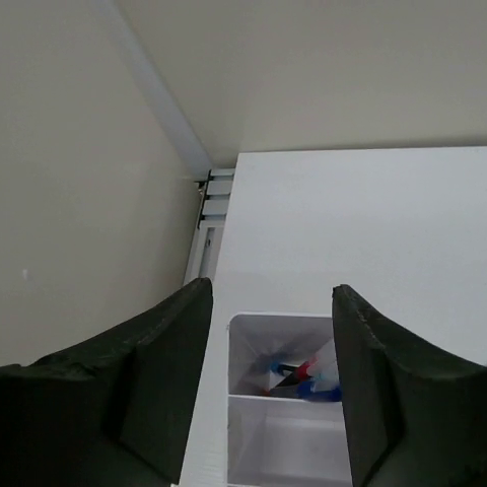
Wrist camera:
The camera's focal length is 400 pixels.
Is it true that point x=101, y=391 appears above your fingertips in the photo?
No.
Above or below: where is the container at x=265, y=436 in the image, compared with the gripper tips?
In the image, the container at x=265, y=436 is below the gripper tips.
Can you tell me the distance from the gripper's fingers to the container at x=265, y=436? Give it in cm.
Distance is 22.9 cm.
